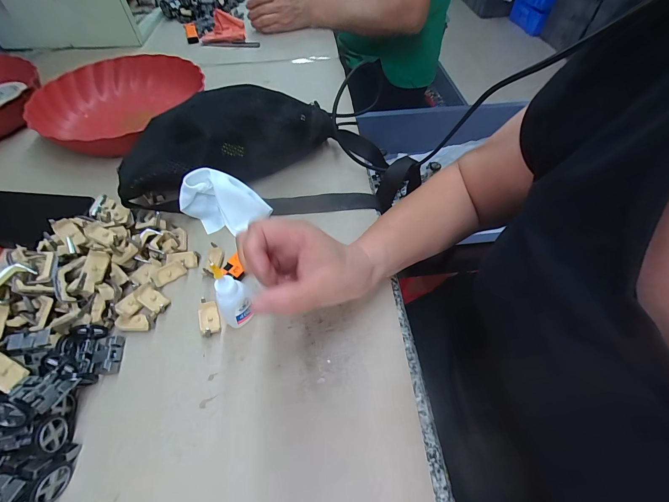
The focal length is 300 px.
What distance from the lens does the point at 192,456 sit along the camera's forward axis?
0.765 feet

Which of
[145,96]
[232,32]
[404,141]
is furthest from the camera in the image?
[404,141]

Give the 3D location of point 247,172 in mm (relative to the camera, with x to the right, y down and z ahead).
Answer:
(-112, -102, 392)

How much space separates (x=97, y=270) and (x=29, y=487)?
17.0 centimetres

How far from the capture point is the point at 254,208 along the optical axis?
1.167 feet

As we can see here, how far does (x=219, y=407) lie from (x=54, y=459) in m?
0.114

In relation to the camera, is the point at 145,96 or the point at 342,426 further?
the point at 145,96

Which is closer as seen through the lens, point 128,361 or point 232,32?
point 128,361

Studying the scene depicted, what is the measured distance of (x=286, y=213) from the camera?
0.372 meters

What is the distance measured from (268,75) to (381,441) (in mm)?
667

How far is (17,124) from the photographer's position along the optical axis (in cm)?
46.6

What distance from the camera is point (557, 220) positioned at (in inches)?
7.18

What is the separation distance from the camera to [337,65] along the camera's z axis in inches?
25.02

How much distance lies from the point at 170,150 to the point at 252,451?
0.312 metres

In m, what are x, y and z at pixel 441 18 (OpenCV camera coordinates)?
(0.276, -0.598, 0.778)

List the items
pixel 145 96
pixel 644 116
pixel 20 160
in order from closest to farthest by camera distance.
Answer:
1. pixel 644 116
2. pixel 20 160
3. pixel 145 96

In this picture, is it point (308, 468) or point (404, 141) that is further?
point (404, 141)

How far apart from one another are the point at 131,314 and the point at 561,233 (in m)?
0.357

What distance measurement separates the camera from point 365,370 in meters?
0.267

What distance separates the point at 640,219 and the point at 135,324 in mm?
377

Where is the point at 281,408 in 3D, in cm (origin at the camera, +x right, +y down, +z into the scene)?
(-4.3, 12.9, 24.7)

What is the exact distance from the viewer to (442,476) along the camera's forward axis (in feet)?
0.733

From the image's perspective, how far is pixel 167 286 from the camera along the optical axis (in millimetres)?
315
